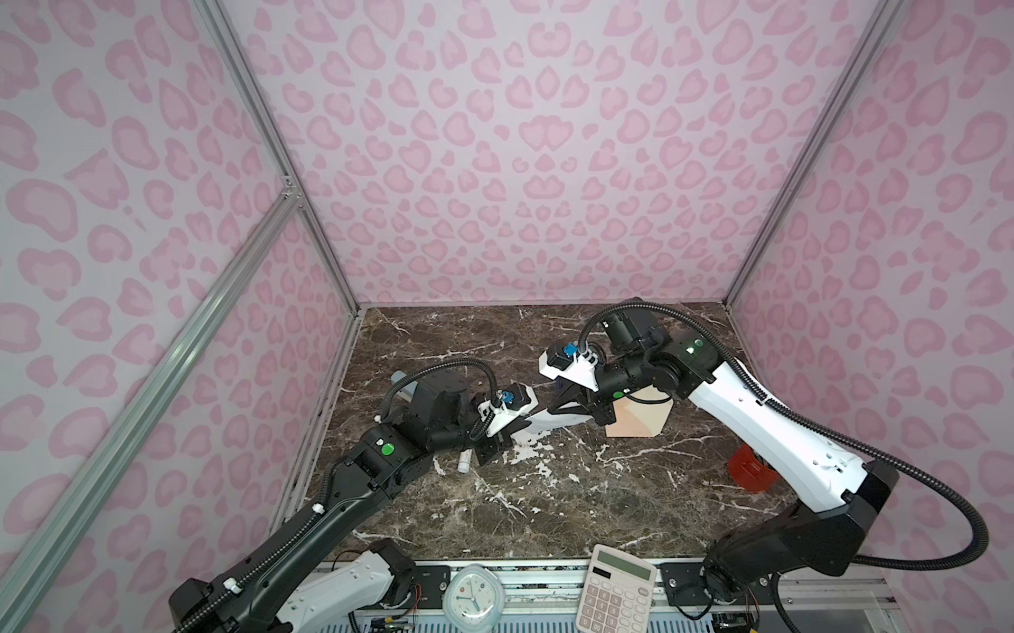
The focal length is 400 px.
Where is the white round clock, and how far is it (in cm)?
(473, 598), 70.9 cm
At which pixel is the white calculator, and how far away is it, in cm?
(615, 582), 73.2 cm
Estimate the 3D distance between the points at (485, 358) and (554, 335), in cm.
21.2
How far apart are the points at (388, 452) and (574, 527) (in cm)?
49.6
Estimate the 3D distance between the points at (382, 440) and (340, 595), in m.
0.24
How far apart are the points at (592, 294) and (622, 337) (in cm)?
71.3
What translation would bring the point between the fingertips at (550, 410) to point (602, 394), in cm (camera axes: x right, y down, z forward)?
7.3, -3.7, -7.2
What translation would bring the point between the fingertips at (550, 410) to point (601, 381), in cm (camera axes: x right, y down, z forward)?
7.2, -5.7, -7.3
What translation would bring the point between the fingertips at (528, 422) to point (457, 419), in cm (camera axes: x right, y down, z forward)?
-10.7, -2.7, -10.3
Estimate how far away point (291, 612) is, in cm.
47.9
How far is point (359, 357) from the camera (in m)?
1.11
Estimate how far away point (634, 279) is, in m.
1.21
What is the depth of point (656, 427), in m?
0.95
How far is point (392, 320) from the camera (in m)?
1.20
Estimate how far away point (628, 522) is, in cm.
82.6
